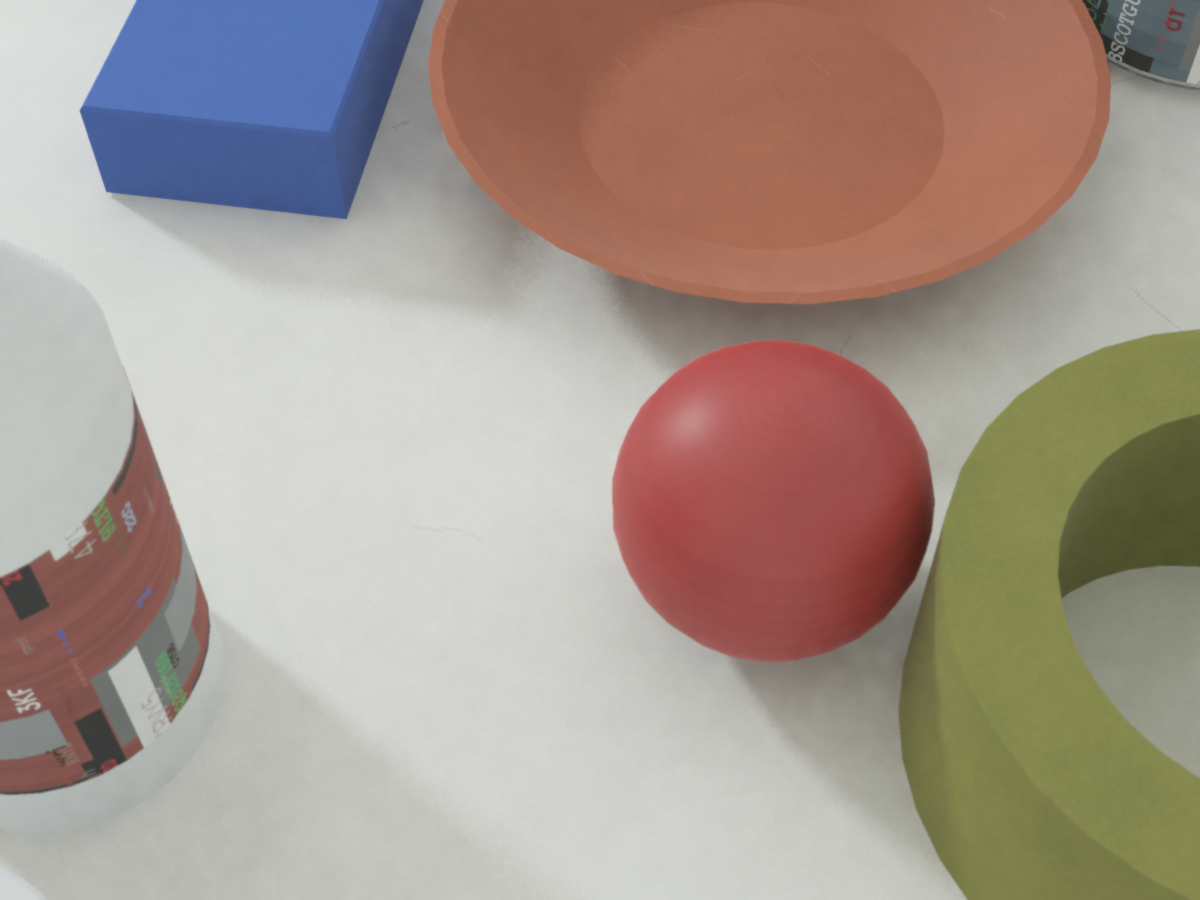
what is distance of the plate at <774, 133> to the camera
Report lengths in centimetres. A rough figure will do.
39 cm
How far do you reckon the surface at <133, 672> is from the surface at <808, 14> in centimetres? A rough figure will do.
24 cm
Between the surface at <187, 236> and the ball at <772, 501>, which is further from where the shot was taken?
The surface at <187, 236>
